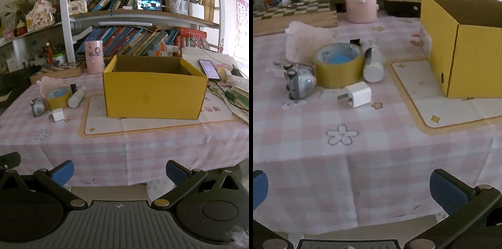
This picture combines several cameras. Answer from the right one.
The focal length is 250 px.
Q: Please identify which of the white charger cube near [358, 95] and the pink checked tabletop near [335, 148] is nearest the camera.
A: pink checked tabletop
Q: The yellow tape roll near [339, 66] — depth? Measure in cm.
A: 37.6
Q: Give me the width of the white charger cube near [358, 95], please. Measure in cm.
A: 3.3
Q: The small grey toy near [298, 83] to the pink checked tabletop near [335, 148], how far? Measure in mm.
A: 120
